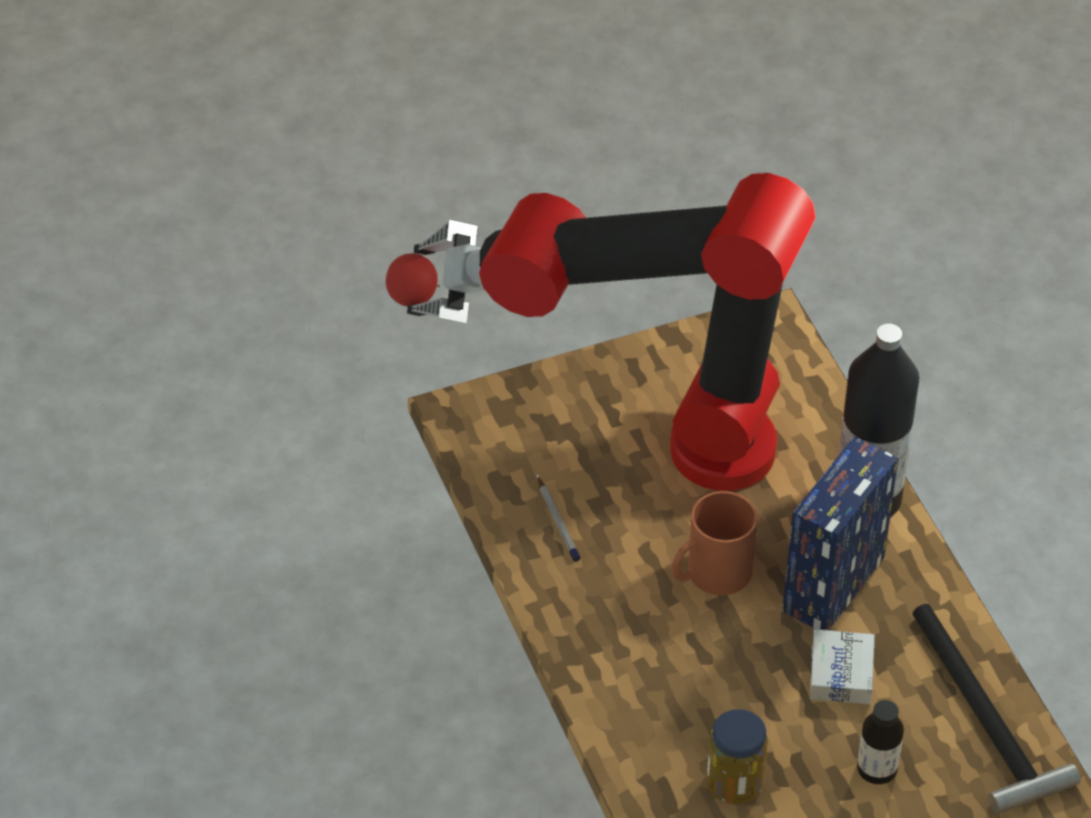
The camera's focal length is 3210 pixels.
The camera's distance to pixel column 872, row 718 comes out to 3.8 m.
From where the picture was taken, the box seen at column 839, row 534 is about 3.9 m away.
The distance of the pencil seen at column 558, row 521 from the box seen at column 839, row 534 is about 0.4 m.
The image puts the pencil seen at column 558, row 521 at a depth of 4.1 m.
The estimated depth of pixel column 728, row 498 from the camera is 4.0 m.
